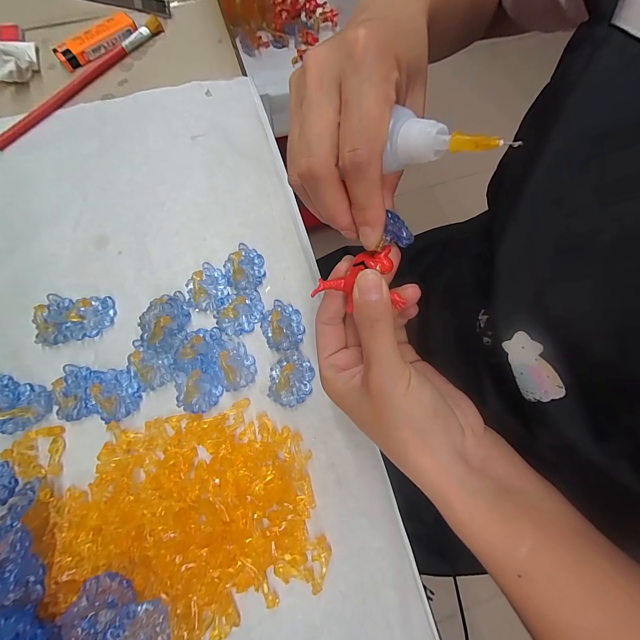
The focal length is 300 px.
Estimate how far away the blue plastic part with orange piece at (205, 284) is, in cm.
23.2
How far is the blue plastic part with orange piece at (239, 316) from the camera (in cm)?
22.7
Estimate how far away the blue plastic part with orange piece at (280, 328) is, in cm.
22.6
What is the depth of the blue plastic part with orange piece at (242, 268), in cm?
23.8
